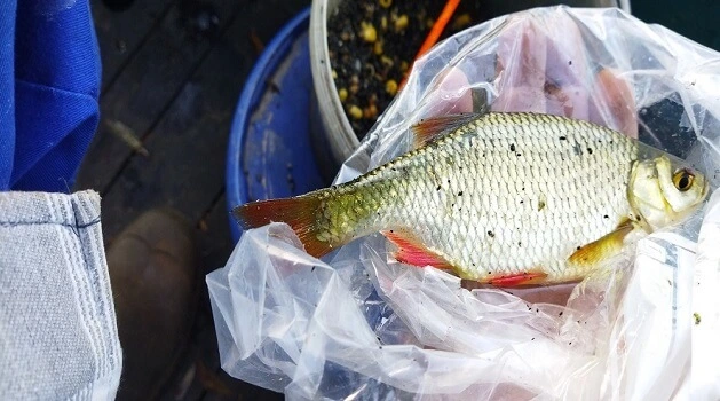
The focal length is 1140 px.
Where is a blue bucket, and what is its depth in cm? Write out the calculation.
Position in the image: (274, 125)
Opposite edges: (237, 240), (303, 10)
Apparent size = √((303 − 237)² + (240 − 10)²) = 239 px
True size ≈ 13.0 cm
Distance from the camera = focal length × true size ÷ apparent size = 1140 × 13.0 ÷ 239 = 62.0 cm
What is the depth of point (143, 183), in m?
0.675
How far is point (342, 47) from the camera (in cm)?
58.7
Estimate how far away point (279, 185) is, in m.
0.622
